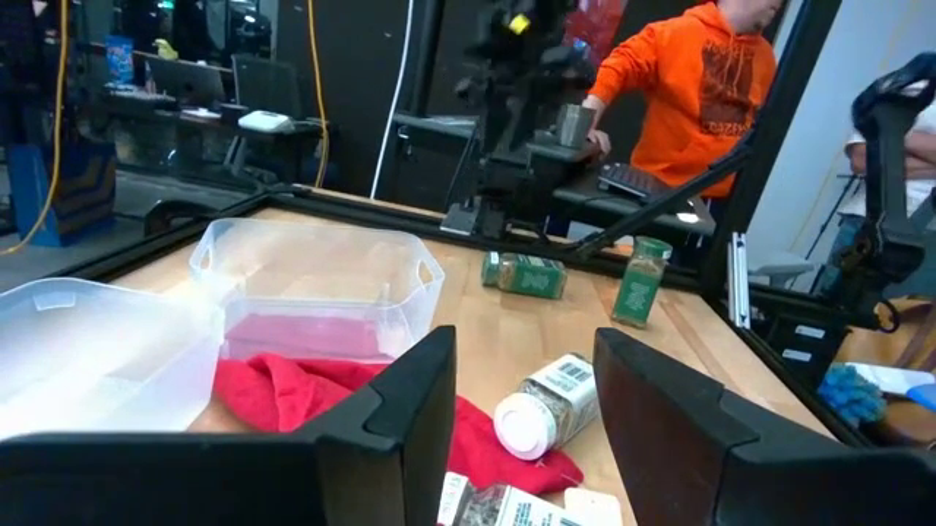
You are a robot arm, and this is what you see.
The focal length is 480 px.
**Is the white cap at <524, 421> wider than a width of 20 millimeters?**
Yes

**In this photo, which way must the white cap at <524, 421> travel vertically to reach the yellow cap at <518, 27>: up or down?**
Up

**On the screen, to get to the white cap at <524, 421>, which vertical direction does the white tag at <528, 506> need to take?**
Up

**To get to the yellow cap at <518, 27>, which way along the depth axis does the white cap at <524, 421> move, closer to the camera or farther from it?**
Farther

**Would you say the yellow cap at <518, 27> is closer to the viewer than the white tag, or farther from the viewer?**
Farther

